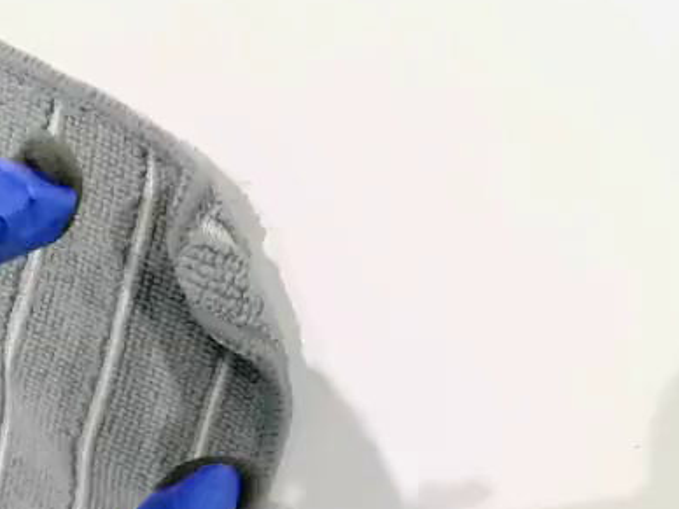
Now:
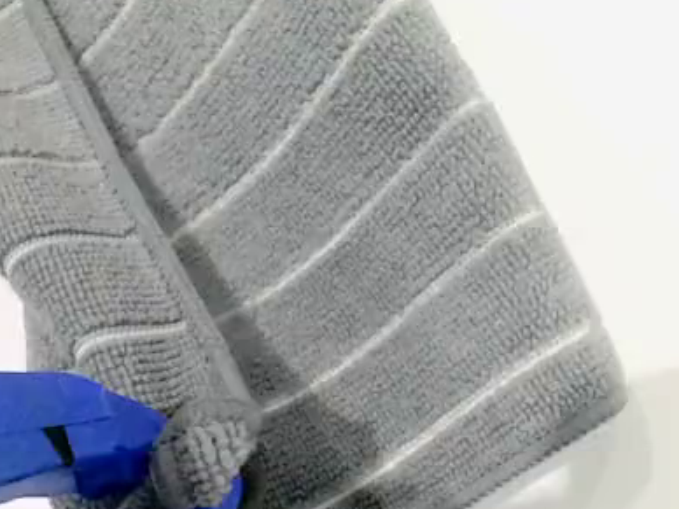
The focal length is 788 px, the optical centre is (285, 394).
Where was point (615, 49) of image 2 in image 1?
[603, 498]
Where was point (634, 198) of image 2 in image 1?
out of view
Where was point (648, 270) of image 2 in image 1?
out of view
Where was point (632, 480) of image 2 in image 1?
out of view
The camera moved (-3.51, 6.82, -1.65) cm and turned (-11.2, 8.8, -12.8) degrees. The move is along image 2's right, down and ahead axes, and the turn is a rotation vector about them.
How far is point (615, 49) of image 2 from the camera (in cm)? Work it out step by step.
In image 1: (603, 498)
Lens distortion: small
Corrected for the turn = (603, 498) rotated by (11.2, -8.8, 12.8) degrees = (455, 394)
Shift in y = 394 − 49 = 345 px
Pixels from centre = 394 − 394 = 0 px
Depth = (focal length × move down − pixels from centre × move ahead) / shift = (788 × 6.82 − 0 × (-1.65)) / 345 = (5374.16 − 0) / 345 = 5374.16 / 345 = 15.6 cm
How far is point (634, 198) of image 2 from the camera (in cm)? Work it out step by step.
In image 1: out of view, so can't triangulate
Depth by eye ≈ 16.3 cm
